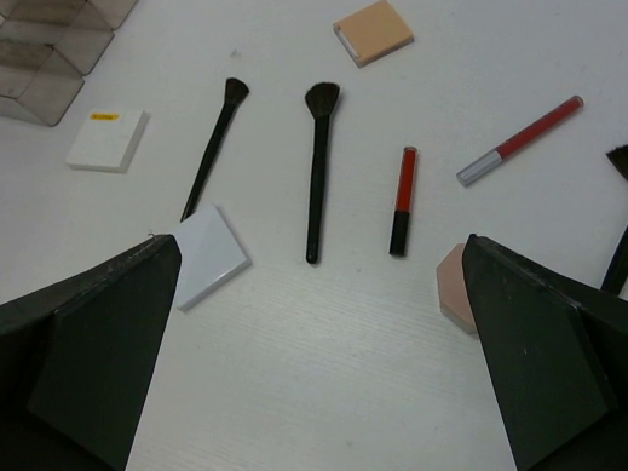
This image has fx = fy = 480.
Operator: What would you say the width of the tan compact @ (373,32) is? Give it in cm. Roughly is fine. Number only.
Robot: 7
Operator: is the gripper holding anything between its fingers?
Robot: no, it's empty
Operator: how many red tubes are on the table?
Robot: two
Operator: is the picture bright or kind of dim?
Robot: it's kind of dim, with a dull grayish look.
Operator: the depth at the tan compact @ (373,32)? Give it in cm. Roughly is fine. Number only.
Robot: 51
